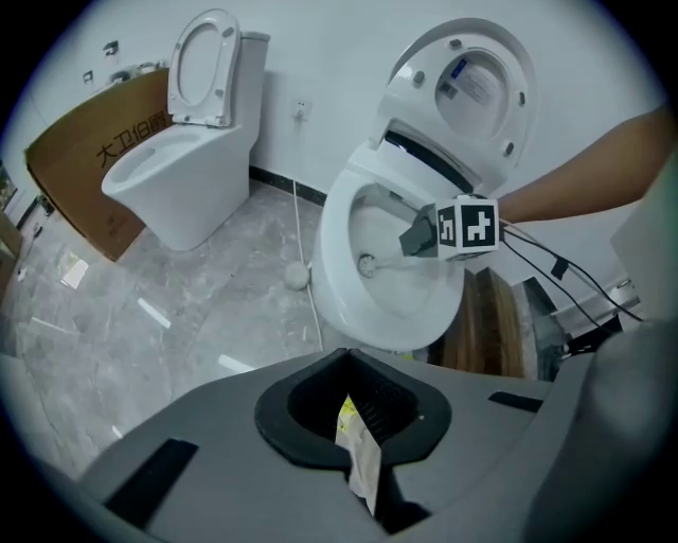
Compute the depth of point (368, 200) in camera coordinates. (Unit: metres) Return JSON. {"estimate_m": 0.481}
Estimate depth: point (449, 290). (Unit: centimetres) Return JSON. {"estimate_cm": 31.7}
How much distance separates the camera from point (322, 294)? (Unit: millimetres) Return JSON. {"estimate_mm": 264}
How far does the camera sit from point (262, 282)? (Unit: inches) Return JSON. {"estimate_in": 23.0}
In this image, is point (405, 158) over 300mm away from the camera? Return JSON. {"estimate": true}
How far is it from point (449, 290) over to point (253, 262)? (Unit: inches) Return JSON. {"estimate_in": 26.4}
